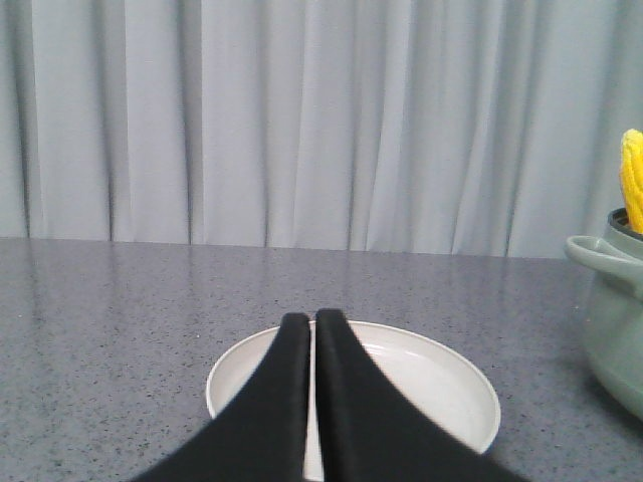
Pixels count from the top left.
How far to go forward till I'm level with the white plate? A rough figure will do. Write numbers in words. One hundred ninety-eight millimetres
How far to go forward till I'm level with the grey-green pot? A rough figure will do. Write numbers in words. One hundred ninety millimetres
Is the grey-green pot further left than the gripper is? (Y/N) N
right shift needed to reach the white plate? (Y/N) Y
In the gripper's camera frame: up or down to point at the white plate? Down
